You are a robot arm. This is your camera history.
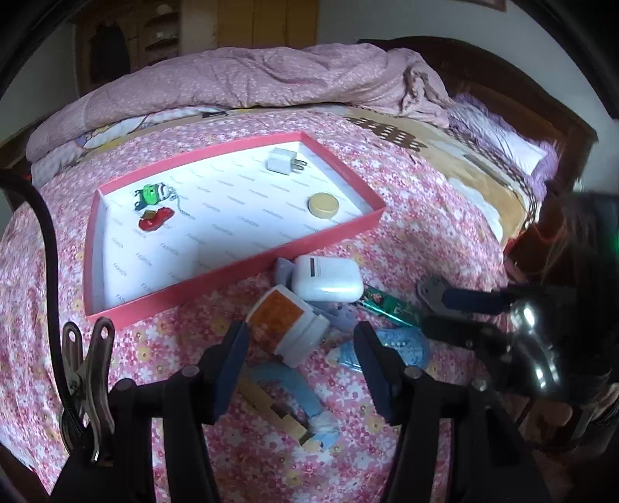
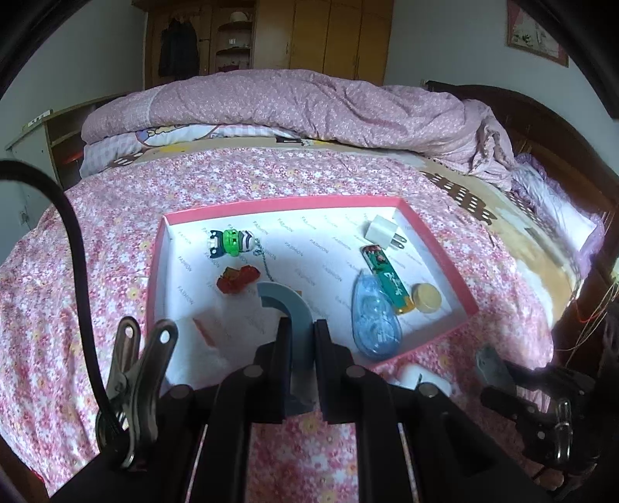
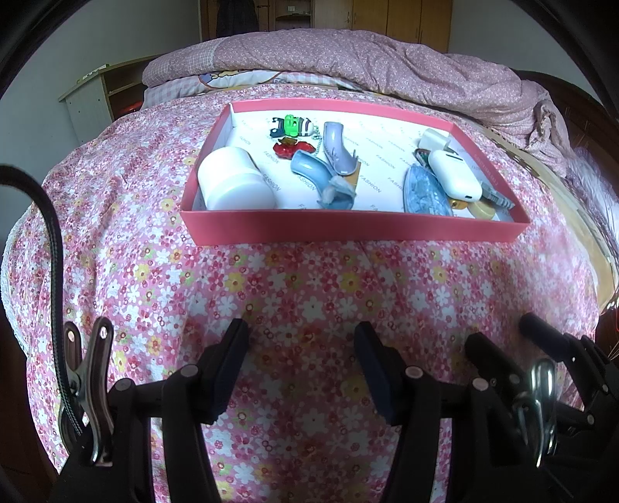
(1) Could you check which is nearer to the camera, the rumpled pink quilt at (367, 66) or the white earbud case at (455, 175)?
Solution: The nearer to the camera, of the rumpled pink quilt at (367, 66) and the white earbud case at (455, 175), is the white earbud case.
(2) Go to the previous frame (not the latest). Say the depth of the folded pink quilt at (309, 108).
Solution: The folded pink quilt at (309, 108) has a depth from the camera of 59.5cm.
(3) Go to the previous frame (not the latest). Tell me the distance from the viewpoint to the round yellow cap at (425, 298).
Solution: The round yellow cap at (425, 298) lies at roughly 20.5cm from the camera.
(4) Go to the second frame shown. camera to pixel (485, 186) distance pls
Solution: Along the camera's viewing axis, pixel (485, 186) is 64.4cm out.
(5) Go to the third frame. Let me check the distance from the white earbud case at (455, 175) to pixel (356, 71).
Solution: The straight-line distance between the white earbud case at (455, 175) and pixel (356, 71) is 60.6cm.
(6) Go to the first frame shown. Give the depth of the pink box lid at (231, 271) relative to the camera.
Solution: The estimated depth of the pink box lid at (231, 271) from the camera is 16.5cm.
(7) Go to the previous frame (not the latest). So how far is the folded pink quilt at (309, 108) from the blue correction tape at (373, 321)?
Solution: The distance separating the folded pink quilt at (309, 108) and the blue correction tape at (373, 321) is roughly 65.7cm.
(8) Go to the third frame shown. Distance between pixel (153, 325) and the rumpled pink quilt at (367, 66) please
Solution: Measured in 3D, the distance from pixel (153, 325) to the rumpled pink quilt at (367, 66) is 80.2cm.
